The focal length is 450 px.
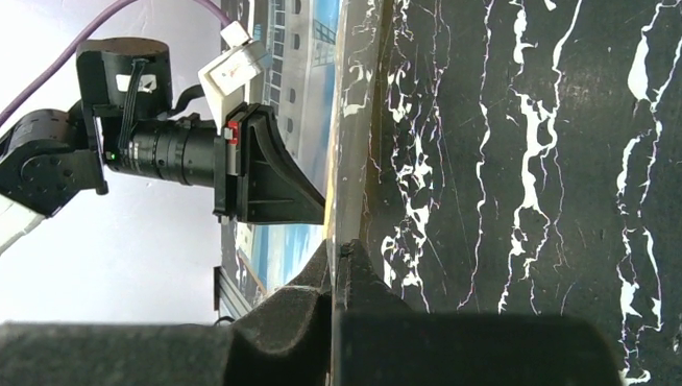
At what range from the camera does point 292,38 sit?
1.700 feet

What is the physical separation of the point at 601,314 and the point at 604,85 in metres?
0.109

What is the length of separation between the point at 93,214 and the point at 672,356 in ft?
2.734

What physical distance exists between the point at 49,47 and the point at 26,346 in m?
0.851

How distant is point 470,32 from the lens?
278 millimetres

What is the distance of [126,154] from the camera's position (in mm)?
399

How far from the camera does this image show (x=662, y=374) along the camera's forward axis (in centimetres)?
18.5

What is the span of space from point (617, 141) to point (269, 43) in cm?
47.6

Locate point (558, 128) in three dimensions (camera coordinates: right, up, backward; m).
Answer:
(0.112, 0.033, -0.226)

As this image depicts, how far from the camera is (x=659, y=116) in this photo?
182 millimetres

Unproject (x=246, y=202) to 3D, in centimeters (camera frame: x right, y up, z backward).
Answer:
(-8.3, -0.9, -40.7)

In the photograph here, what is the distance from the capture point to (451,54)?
296 mm

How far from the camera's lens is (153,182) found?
0.828 metres

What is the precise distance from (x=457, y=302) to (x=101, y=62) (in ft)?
1.068

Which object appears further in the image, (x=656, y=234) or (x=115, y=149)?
(x=115, y=149)

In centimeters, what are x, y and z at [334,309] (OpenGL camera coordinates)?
(-0.1, -2.2, -8.7)

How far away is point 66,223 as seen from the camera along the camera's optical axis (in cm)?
78.0

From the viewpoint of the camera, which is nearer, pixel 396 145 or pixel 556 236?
pixel 556 236

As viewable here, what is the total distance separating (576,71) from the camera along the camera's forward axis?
21.6cm

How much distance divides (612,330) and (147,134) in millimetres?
368

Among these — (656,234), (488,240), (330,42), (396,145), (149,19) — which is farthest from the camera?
(149,19)

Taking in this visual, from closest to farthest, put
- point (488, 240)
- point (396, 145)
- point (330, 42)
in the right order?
point (488, 240) < point (396, 145) < point (330, 42)

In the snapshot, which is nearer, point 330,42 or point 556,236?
point 556,236
